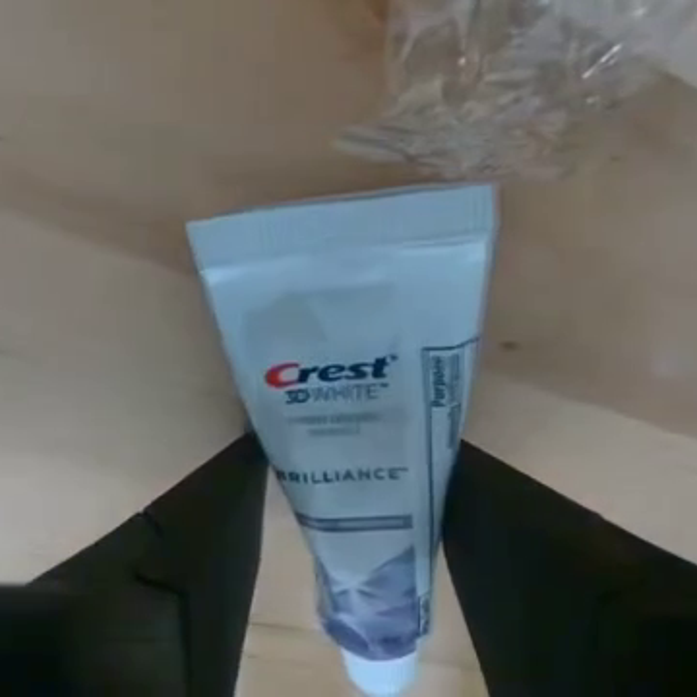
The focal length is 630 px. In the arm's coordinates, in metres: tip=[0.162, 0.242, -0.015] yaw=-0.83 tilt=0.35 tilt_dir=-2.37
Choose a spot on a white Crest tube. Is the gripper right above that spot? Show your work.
White Crest tube: at (341, 419)
Spot straight below the gripper: (362, 461)
Offset right in the picture ≈ -0.005 m
Offset up in the picture ≈ 0.027 m
Picture right, in the arm's axes = (cos(yaw), sin(yaw)) = (cos(-0.83), sin(-0.83)) = (0.675, -0.738)
Picture up, in the arm's axes = (-sin(yaw), cos(yaw)) = (0.738, 0.675)
Move = offset right × picture right + offset up × picture up = -0.005 × (0.675, -0.738) + 0.027 × (0.738, 0.675) = (0.017, 0.022) m
Target = tip + move = (0.162, 0.242) + (0.017, 0.022) = (0.179, 0.264) m
Length of the move = √(0.017² + 0.022²) = 0.028 m
Lined up (within 0.02 m)? 0.028 ≥ 0.02, so no
